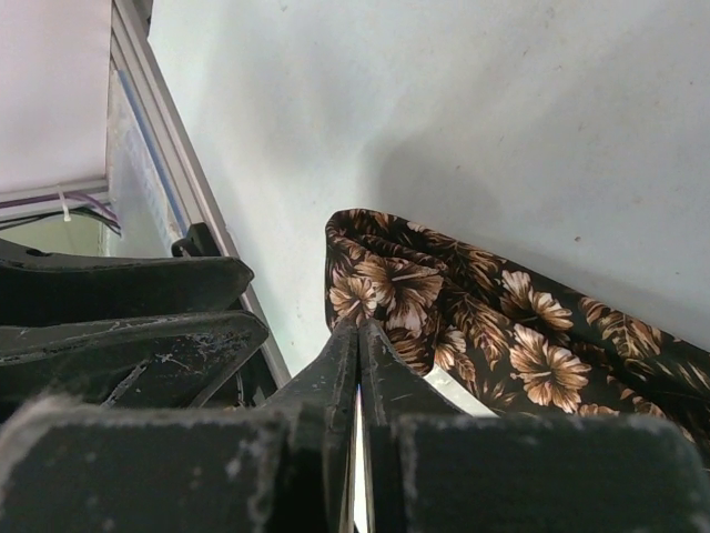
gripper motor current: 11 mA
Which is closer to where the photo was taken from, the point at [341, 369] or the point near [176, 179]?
point at [341, 369]

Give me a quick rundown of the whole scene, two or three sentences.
A dark cloth with a brown and cream floral print lies folded on a pale, slightly speckled surface. Black gripper fingers come in from the bottom of the frame, and another pair of scuffed black jaws is at the left. Some thin cables and a light-coloured panel are visible past the edge of the surface.

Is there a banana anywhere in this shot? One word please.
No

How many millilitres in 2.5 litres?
2500 mL

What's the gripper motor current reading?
11 mA

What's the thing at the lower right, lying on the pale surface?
It's a folded piece of dark fabric with a floral print.

